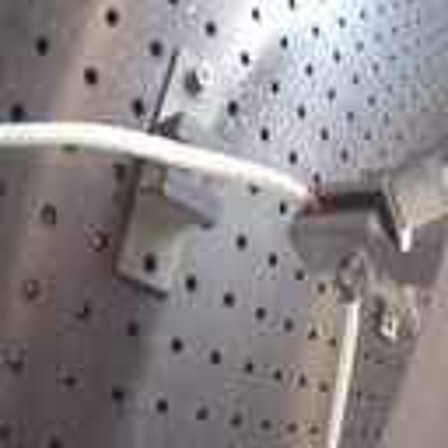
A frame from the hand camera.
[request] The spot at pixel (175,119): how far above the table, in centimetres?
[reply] 2.4 cm
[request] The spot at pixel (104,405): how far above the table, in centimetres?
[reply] 0.0 cm
